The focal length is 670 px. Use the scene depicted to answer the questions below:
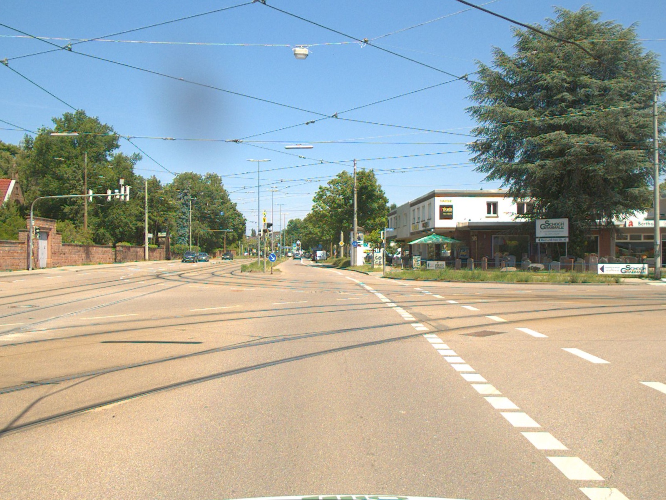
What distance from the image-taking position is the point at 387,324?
14.7m

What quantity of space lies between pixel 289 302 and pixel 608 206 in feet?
108

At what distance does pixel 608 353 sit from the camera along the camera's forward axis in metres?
10.7

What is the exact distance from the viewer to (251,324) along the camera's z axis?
14.3 metres

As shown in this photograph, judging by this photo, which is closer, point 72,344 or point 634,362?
point 634,362

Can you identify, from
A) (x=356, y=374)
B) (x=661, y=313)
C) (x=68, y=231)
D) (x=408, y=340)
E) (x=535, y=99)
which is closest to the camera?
(x=356, y=374)

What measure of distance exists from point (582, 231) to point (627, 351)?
42.0m

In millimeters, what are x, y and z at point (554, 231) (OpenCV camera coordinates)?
(15949, -1297, 48799)

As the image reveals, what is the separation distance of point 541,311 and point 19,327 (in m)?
12.8

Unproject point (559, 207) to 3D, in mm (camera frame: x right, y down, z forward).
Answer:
(16475, -2950, 49312)

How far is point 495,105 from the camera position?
47.4 meters

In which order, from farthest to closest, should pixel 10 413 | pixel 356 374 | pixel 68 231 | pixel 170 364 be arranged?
pixel 68 231 → pixel 170 364 → pixel 356 374 → pixel 10 413

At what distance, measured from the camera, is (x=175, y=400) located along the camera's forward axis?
23.0 ft

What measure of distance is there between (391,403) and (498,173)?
142ft

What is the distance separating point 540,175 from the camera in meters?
46.6

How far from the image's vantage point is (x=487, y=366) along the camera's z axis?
368 inches

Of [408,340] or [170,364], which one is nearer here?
[170,364]

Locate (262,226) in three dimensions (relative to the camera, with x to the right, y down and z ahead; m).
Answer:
(-5.37, -1.68, 50.94)

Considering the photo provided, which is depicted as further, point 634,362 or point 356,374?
point 634,362

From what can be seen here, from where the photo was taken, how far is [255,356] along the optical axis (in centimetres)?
1012

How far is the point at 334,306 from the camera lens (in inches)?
786

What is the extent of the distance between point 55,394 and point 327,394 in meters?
2.93

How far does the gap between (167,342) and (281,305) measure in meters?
8.34
